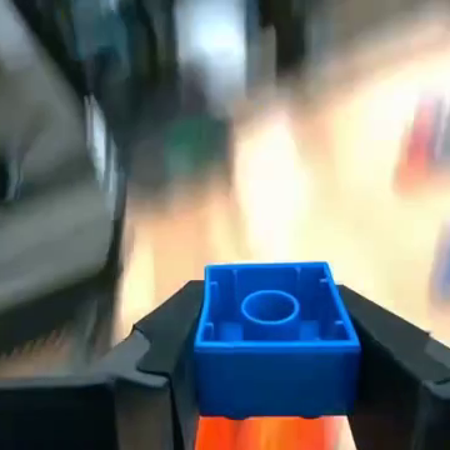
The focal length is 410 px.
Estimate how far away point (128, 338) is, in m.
0.071
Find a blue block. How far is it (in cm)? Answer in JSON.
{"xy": [276, 341], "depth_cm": 8.5}
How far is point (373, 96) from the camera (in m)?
0.651
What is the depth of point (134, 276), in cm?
54.4
